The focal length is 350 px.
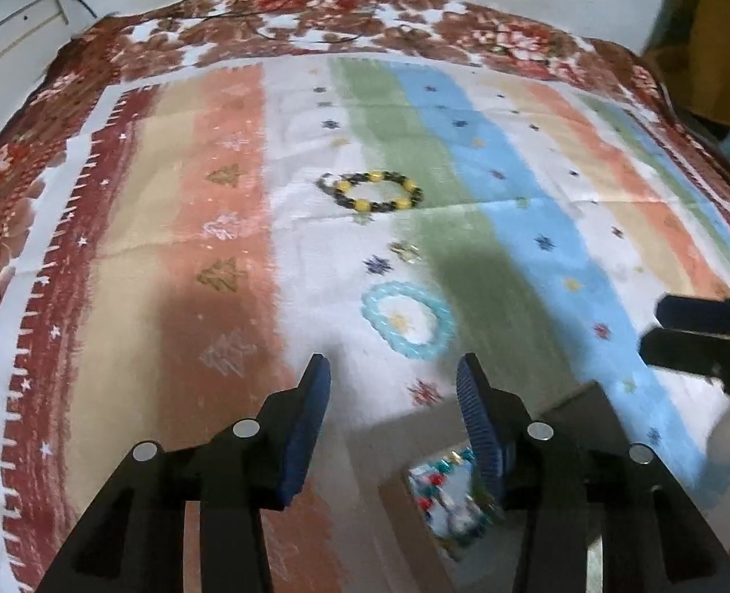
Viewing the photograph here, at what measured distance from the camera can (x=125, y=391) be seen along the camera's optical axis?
208 millimetres

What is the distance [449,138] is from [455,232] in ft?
0.592

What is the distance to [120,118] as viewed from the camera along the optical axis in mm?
397

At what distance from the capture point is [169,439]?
0.196 m

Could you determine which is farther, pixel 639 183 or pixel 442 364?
pixel 639 183

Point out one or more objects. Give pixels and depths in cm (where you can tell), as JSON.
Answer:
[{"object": "black-and-yellow bead bracelet", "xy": [373, 192]}, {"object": "floral blanket", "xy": [330, 20], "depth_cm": 63.9}, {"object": "metal box", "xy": [582, 404], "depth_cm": 18.0}, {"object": "pale blue bead bracelet", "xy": [408, 321]}]

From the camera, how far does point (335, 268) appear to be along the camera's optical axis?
294 millimetres

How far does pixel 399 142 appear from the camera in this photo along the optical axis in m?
0.410

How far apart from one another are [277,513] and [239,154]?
356 mm

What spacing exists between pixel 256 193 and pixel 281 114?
164 millimetres

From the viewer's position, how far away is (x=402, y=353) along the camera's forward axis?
0.259 meters

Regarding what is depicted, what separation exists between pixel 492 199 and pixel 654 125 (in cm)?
91.8

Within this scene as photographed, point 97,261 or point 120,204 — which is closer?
point 97,261

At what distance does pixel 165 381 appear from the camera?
0.718 feet

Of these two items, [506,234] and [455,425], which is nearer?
[455,425]

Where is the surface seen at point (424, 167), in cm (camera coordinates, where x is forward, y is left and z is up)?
(38.8, -6.8, 15.1)

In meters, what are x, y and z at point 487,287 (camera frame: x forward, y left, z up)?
(0.303, -0.109, 0.008)

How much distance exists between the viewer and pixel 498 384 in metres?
0.253
